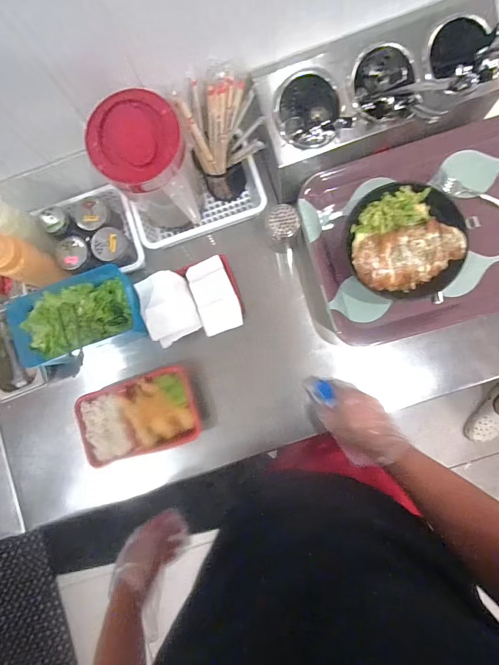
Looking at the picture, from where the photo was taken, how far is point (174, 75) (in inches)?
21.22

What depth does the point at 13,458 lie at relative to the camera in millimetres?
726

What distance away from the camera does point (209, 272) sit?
0.67 m

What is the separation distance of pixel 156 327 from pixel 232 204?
0.981 ft

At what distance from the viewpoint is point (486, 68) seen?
1.684 feet

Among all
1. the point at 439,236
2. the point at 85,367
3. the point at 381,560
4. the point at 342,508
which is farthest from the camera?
the point at 85,367

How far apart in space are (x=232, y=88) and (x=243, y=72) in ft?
0.14

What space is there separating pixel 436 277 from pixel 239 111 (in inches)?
16.13

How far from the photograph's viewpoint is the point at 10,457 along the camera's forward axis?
0.72m

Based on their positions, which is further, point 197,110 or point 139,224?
point 139,224

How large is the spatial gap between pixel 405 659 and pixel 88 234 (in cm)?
90.3

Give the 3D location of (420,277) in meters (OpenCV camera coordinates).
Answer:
(0.266, -0.086, 0.544)

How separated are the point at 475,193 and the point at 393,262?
8.58 inches

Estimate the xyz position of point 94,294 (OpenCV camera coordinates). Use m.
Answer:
(-0.278, -0.068, 0.653)

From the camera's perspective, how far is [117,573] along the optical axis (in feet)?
1.77

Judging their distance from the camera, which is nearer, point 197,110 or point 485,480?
point 197,110

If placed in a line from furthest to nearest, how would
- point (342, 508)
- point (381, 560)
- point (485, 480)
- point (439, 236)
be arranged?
point (485, 480) > point (342, 508) > point (381, 560) > point (439, 236)

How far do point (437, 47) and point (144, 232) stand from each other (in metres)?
0.58

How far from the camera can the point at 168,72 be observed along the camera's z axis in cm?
53.4

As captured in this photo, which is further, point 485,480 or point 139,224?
point 485,480

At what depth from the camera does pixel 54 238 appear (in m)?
0.69

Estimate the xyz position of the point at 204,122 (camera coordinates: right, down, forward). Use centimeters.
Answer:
(-7.2, -34.4, 59.9)

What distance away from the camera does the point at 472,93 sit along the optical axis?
584 millimetres
